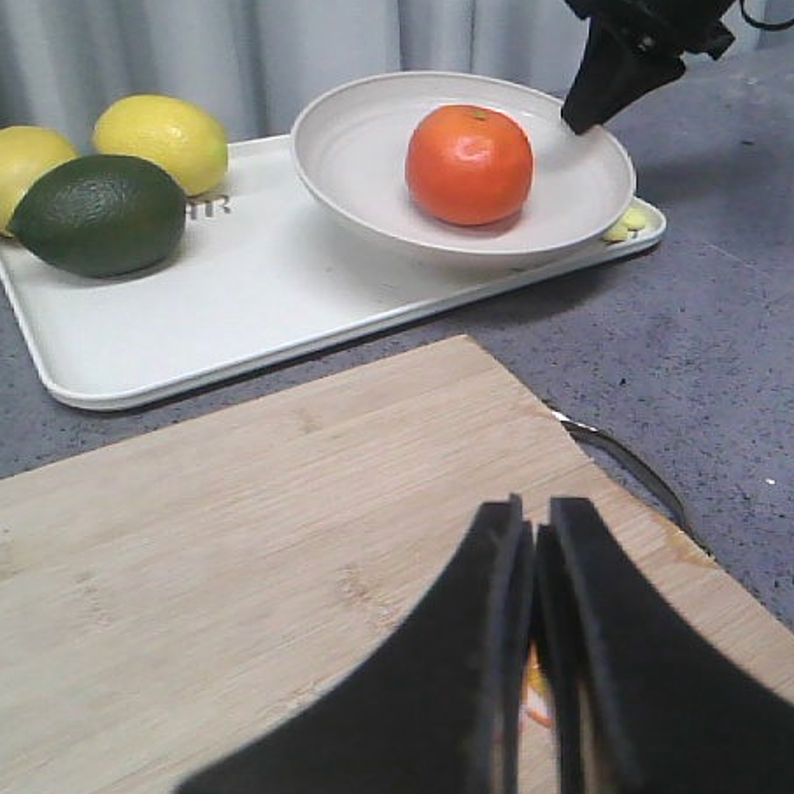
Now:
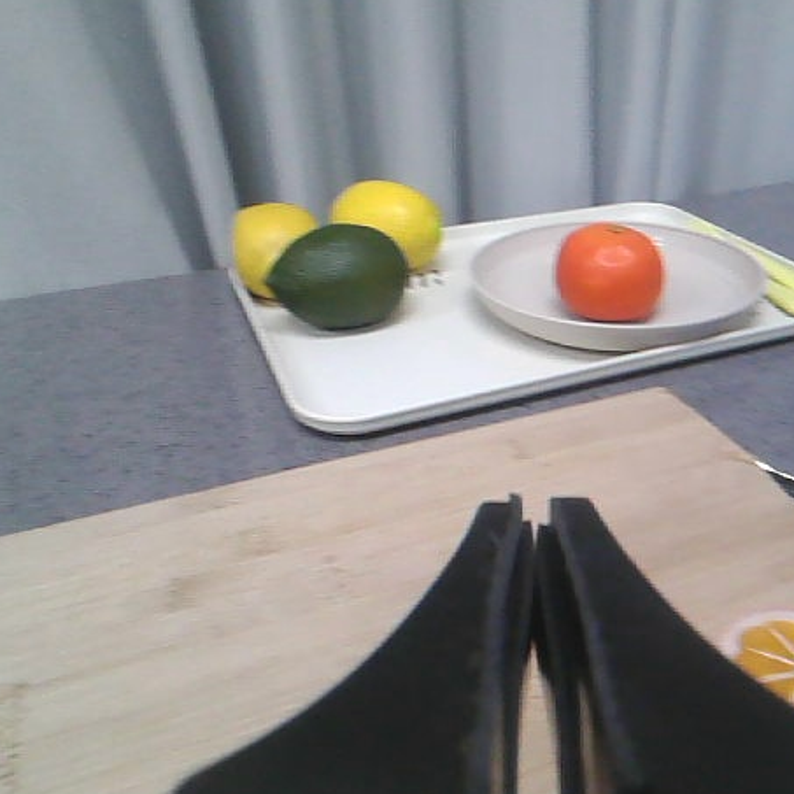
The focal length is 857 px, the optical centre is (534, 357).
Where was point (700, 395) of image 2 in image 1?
[505, 336]
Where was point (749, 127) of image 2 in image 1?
[565, 22]
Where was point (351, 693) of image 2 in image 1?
on the gripper
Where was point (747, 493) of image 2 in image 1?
[541, 452]
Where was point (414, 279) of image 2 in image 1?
[198, 207]
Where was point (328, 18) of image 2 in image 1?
out of view
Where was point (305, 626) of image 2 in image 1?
[55, 655]
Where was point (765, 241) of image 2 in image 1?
hidden
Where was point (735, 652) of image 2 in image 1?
hidden
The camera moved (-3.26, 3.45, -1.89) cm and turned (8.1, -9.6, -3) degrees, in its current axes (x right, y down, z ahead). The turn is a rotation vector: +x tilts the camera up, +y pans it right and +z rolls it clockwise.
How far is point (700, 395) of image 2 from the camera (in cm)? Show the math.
Same point in image 1: (505, 336)
Lens distortion: small
With the camera's turn undone = (505, 336) rotated by (-8.1, 9.6, 3) degrees = (648, 460)
Shift in y = 460 − 395 = 65 px
Pixels from centre = 460 − 357 = 103 px
Depth = (focal length × move down − pixels from centre × move ahead) ÷ shift = (857 × 3.45 − 103 × (-1.89)) ÷ 65 = (2956.65 − (-194.67)) ÷ 65 = 3151.32 ÷ 65 = 48.5 cm
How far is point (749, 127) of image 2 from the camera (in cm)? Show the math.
Same point in image 1: (565, 22)
Lens distortion: small
With the camera's turn undone = (565, 22) rotated by (-8.1, 9.6, 3) degrees = (721, 156)
Shift in y = 156 − 127 = 29 px
Pixels from centre = 156 − 357 = -201 px
Depth = (focal length × move down − pixels from centre × move ahead) ÷ shift = (857 × 3.45 − (-201) × (-1.89)) ÷ 29 = (2956.65 − 379.89) ÷ 29 = 2576.76 ÷ 29 = 88.9 cm
